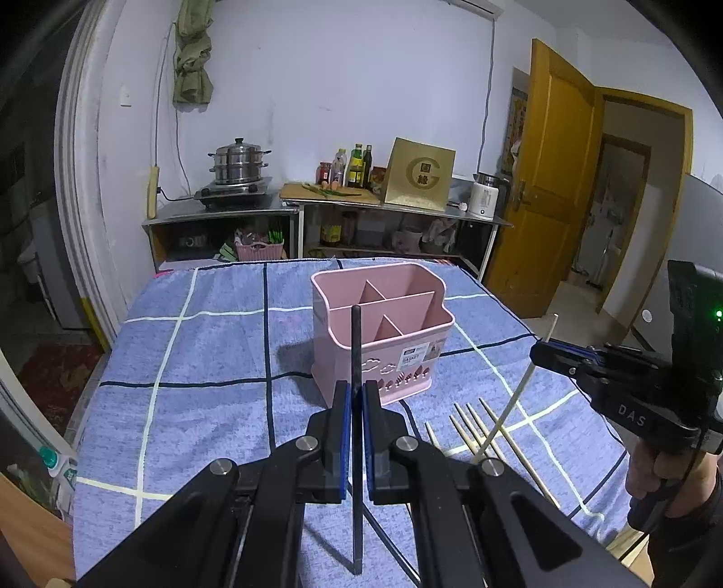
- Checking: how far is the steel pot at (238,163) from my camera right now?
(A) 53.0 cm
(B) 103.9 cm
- B
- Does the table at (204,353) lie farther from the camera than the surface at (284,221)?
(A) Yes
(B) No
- B
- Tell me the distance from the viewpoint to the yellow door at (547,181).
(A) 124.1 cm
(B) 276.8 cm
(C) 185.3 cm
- A
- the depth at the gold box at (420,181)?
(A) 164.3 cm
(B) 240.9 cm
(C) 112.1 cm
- C
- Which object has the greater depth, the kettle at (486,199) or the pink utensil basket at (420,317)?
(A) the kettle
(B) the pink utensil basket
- A
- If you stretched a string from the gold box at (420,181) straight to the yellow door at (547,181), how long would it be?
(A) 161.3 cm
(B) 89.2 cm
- B
